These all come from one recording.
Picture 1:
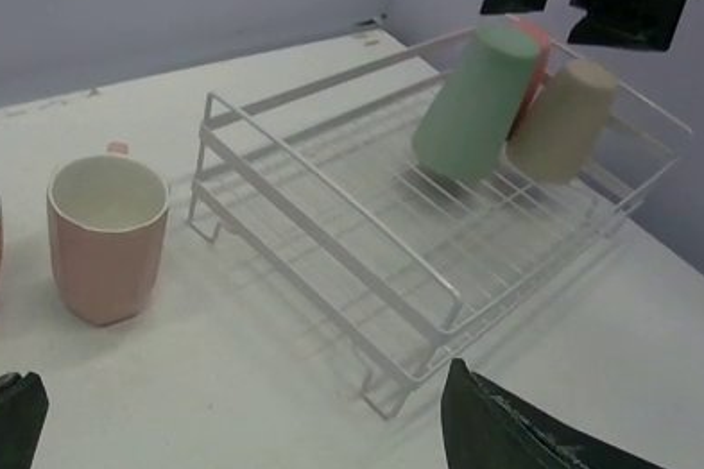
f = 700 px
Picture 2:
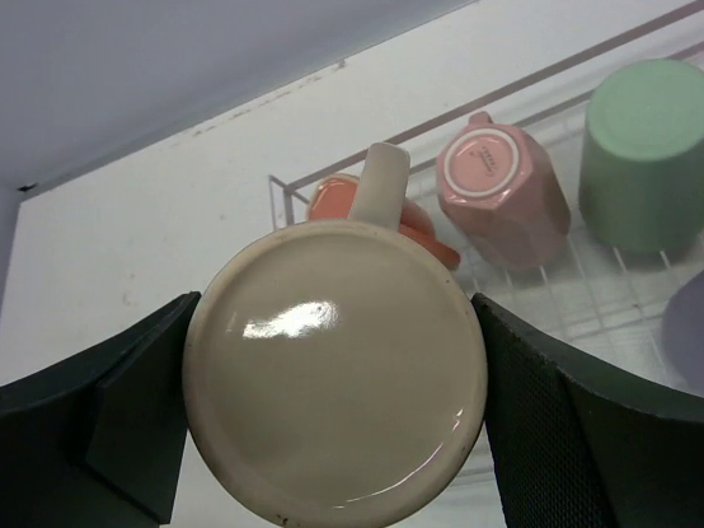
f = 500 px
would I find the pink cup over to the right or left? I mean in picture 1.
left
